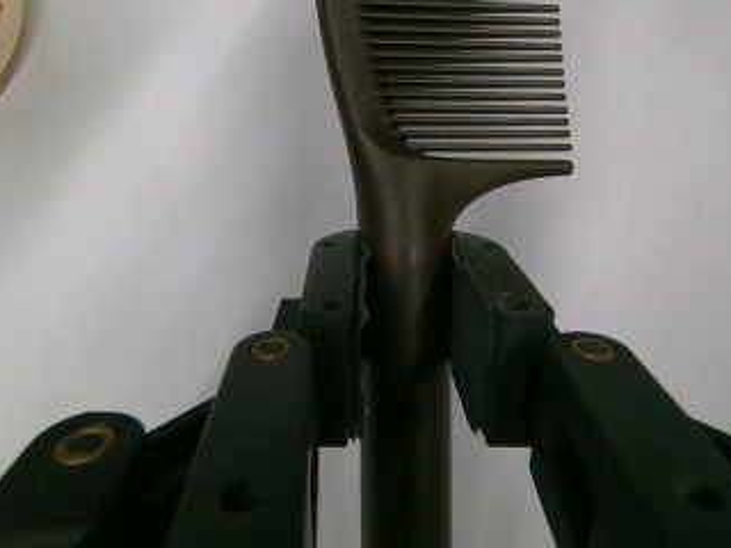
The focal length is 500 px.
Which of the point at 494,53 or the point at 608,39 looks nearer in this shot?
the point at 494,53

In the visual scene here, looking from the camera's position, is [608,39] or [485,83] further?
[608,39]

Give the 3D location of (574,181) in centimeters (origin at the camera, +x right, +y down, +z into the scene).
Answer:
(6.8, -3.0, 15.9)

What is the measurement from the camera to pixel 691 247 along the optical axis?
0.15 metres

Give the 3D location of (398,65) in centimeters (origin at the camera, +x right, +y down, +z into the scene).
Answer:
(0.7, -4.1, 9.8)

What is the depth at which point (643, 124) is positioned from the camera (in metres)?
0.16

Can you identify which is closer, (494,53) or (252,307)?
(494,53)

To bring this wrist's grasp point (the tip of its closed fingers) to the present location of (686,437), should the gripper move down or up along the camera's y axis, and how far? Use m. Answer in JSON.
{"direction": "down", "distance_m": 0.016}

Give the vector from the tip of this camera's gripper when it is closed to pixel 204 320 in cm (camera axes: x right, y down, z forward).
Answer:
(-6.0, 1.2, 4.0)

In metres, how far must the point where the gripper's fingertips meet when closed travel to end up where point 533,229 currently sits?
0.06

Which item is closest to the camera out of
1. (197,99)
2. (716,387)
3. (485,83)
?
(485,83)

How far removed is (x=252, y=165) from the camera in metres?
0.16

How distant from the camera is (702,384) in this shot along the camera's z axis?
5.68 inches

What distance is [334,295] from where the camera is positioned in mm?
81

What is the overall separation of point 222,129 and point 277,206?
1.34 inches

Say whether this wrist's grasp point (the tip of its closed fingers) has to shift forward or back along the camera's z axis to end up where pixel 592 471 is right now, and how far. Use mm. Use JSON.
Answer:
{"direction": "back", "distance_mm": 54}

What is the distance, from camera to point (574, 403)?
0.06 m

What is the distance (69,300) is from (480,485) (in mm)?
135

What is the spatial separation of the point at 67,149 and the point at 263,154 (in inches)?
2.60

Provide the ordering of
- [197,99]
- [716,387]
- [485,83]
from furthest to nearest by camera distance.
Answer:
[197,99], [716,387], [485,83]

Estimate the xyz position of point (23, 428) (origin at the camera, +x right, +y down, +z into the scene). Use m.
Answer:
(-0.100, 0.045, 0.145)

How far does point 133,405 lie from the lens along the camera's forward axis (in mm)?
146

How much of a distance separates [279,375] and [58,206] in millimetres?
133

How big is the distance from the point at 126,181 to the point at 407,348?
0.12 metres

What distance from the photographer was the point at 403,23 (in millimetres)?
102

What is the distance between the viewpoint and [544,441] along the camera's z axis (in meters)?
0.07
